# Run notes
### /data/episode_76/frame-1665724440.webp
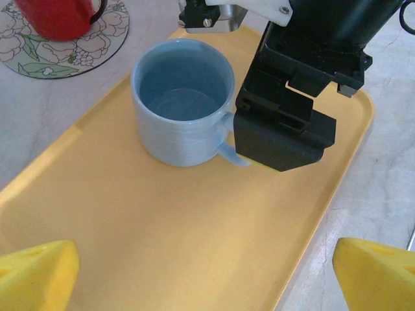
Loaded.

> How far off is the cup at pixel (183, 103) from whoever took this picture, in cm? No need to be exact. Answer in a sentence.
The scene depth at the cup at pixel (183, 103) is 30 cm.
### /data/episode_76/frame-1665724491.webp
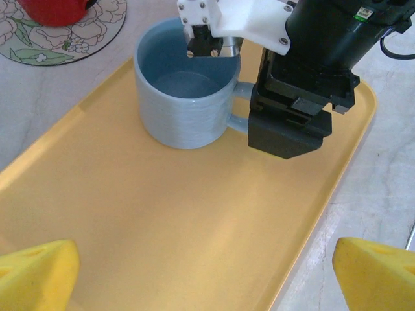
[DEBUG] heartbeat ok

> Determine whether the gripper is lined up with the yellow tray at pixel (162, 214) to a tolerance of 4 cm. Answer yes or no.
no
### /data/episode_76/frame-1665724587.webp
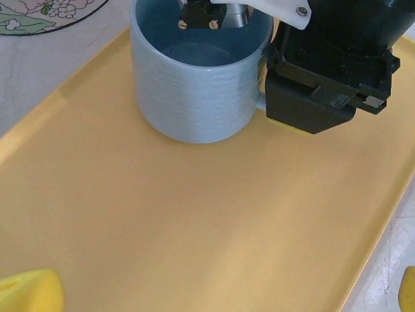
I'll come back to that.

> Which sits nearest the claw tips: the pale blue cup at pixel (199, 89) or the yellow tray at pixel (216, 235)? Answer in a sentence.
For the pale blue cup at pixel (199, 89) versus the yellow tray at pixel (216, 235), the item nearer the tool tip is the pale blue cup.
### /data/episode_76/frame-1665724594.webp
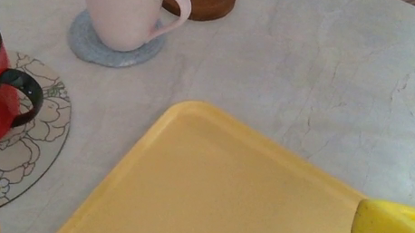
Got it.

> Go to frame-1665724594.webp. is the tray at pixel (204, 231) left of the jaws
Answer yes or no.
no
